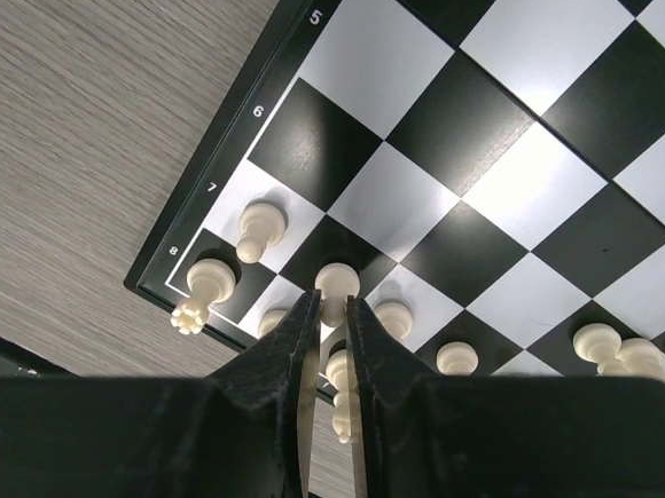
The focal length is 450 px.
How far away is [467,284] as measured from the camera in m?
0.160

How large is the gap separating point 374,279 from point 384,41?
79mm

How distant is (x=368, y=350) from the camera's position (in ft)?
0.312

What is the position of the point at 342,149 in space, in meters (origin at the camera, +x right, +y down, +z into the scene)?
(0.003, -0.031, 0.140)

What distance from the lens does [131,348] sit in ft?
0.717

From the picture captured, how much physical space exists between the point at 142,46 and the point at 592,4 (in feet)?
0.436

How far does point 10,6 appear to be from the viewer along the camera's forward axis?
0.475 ft

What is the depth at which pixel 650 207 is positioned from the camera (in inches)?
5.44

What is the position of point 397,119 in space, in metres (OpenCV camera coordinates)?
(0.019, -0.039, 0.133)

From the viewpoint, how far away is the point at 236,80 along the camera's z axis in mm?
135

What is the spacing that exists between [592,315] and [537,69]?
0.092 meters

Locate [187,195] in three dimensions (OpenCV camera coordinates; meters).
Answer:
(-0.049, -0.018, 0.154)

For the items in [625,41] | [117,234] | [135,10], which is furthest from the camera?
[117,234]

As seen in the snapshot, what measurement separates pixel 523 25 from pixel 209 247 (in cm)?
12.2

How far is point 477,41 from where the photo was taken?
121 mm

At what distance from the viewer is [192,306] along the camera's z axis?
0.147 meters

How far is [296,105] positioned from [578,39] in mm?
79

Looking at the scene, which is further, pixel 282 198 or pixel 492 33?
pixel 282 198

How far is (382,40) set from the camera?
123 millimetres

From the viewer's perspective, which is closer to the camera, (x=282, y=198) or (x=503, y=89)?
(x=503, y=89)

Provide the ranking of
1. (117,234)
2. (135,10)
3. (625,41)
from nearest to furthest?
(625,41) → (135,10) → (117,234)

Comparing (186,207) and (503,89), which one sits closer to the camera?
(503,89)

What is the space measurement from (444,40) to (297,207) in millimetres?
68
